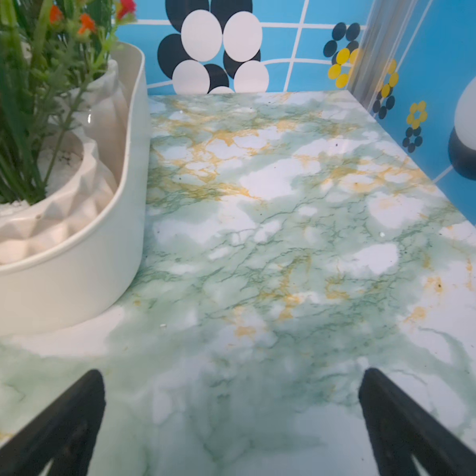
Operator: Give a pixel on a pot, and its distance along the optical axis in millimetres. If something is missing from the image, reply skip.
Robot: (15,230), 113mm
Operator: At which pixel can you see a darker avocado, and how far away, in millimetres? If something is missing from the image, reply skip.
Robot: skip
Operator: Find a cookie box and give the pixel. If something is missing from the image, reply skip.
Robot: skip
